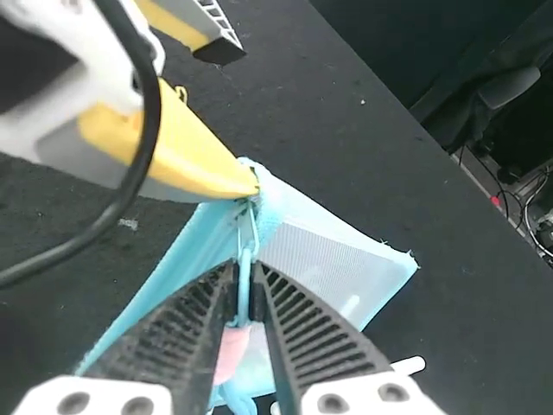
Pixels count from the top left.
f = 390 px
Work out how far the surface at (100, 113) is from the camera's viewpoint. Tell me briefly. The range from the camera to the surface at (100, 113) is 3.5 inches.
Work out how far the surface at (254, 72) is from the camera's viewpoint. Tell me briefly. The range from the camera to the surface at (254, 72) is 16.9 inches.
Work out how far the surface at (538, 105) is from the camera's viewpoint. Tell me briefly. The range from the camera to the surface at (538, 105) is 49.7 inches.
Work out how far the surface at (544, 275) is from the camera's viewpoint. Tell me briefly. The range from the camera to the surface at (544, 275) is 17.0 inches.
Work out how far the surface at (219, 48) is from the camera's viewpoint. Tell me briefly. The range from the camera to the surface at (219, 48) is 7.3 inches.
Work out how far the surface at (468, 279) is from the camera's viewpoint. Tell me briefly. The range from the camera to the surface at (468, 279) is 15.7 inches.
What distance separates the surface at (538, 105) from the surface at (100, 113)? Tell me briefly. Measured in 3D, the distance from the surface at (538, 105) to the surface at (100, 113) is 59.3 inches.
